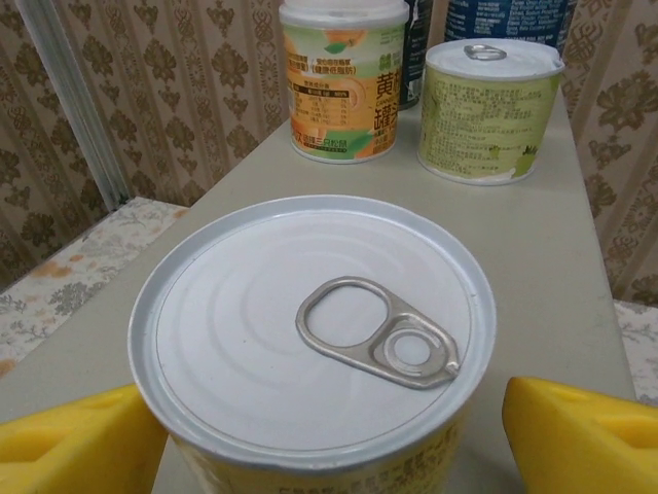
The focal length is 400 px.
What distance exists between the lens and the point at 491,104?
8.15 inches

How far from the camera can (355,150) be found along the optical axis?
25.5 centimetres

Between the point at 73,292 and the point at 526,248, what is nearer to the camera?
the point at 526,248

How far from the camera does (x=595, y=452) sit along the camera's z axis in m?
0.062

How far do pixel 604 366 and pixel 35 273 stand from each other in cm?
84.8

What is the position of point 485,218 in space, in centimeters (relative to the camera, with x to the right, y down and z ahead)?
(8.1, -1.5, 21.0)

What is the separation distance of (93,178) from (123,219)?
141 millimetres

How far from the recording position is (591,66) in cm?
47.5

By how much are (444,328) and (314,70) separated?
190mm

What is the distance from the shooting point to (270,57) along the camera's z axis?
24.24 inches

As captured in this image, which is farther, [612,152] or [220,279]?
[612,152]

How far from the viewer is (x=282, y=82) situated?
635 millimetres

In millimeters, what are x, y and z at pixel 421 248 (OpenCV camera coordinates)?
(22, 0, 98)

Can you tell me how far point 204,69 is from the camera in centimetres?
67.1

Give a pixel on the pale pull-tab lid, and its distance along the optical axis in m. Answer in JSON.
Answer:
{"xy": [307, 329], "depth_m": 0.080}

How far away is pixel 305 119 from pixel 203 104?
53.9 centimetres

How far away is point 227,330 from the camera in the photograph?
0.082m

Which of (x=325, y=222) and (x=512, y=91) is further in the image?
(x=512, y=91)
